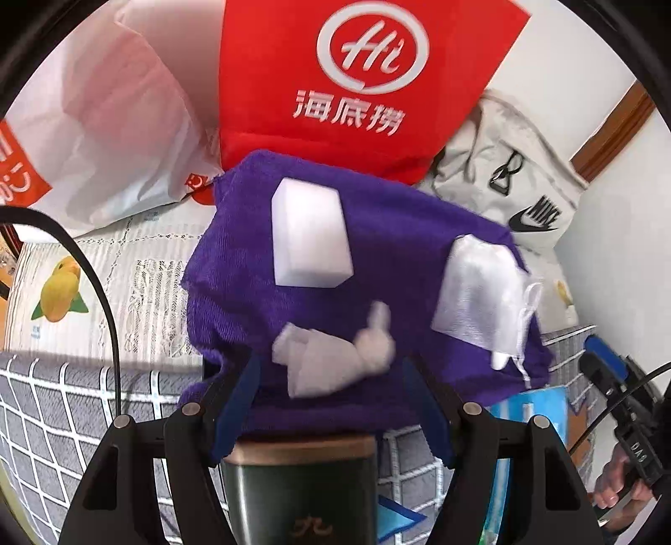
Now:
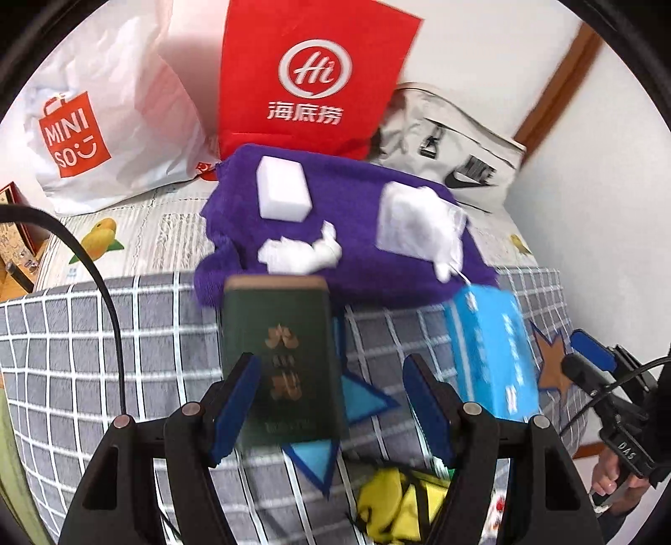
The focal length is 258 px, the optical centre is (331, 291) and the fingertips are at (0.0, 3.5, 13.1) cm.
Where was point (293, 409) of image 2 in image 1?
out of view
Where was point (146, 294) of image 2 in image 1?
[118, 400]
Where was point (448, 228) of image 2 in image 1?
[519, 307]
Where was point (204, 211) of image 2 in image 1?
[189, 271]
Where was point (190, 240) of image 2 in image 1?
[173, 308]
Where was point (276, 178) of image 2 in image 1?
[301, 220]
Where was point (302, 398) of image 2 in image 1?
out of view
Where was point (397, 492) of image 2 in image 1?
out of view
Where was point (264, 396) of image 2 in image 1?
out of view
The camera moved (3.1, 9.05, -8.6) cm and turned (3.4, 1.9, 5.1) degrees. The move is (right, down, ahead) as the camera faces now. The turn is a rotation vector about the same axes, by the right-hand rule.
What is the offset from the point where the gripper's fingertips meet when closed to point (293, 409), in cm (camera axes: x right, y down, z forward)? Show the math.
In image 1: out of view, so can't triangulate
Estimated depth ≈ 14.6 cm
Right of the camera ≈ -2.3 cm
Down from the camera ≈ 7.3 cm
Offset = (right, down, depth) − fingertips = (-2.3, 7.3, 14.6) − (0.0, 3.5, 13.1) = (-2.3, 3.8, 1.5) cm
Between the fingers? no
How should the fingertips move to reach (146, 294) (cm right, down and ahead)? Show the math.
In image 1: (118, 400)
Lens distortion: too large to triangulate
Estimated depth ≈ 19.3 cm
Right of the camera ≈ -17.0 cm
Down from the camera ≈ 0.3 cm
Offset = (right, down, depth) − fingertips = (-17.0, 0.3, 19.3) − (0.0, 3.5, 13.1) = (-17.0, -3.2, 6.2) cm
Between the fingers? no
